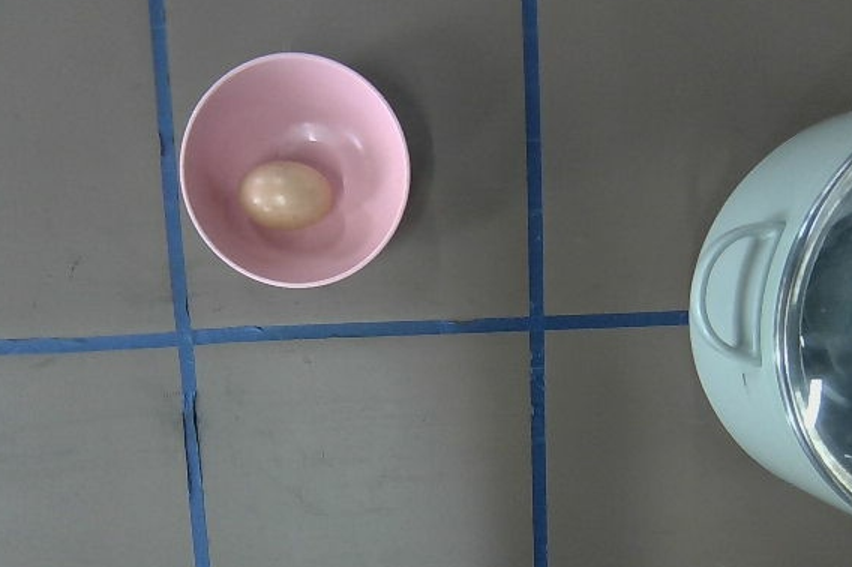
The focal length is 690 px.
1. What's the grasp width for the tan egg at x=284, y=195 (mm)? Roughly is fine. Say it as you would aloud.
Forty-one millimetres.
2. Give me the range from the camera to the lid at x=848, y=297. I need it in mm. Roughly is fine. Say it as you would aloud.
Four hundred twenty-nine millimetres.
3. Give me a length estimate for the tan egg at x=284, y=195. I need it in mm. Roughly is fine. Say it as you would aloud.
Fifty-eight millimetres.
